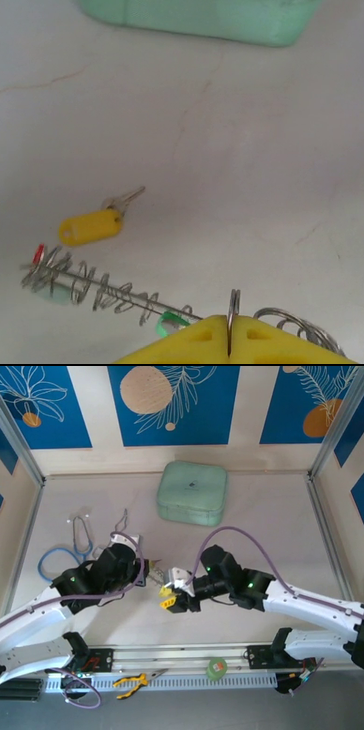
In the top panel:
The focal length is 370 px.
Question: Which one's nearer, pixel (196, 327) or pixel (108, 354)? Tell me briefly.
Answer: Between pixel (196, 327) and pixel (108, 354), the one closer to the camera is pixel (196, 327).

Question: Tell me how far into the scene pixel (275, 251) sits, measured from the camera. Tell me briefly.
Answer: Pixel (275, 251) has a depth from the camera of 12.6 inches.

Question: Can you tell how far pixel (339, 28) is from the camera? Tell me briefly.
Answer: The distance between the lens and pixel (339, 28) is 17.9 inches.

Question: 5 inches: is pixel (122, 289) farther than that from the camera? Reply YES or NO.
Answer: YES

Question: Given pixel (153, 21) and pixel (7, 143), return the one closer to the camera. Tell me briefly.
Answer: Of pixel (153, 21) and pixel (7, 143), the one in front from the camera's view is pixel (7, 143).

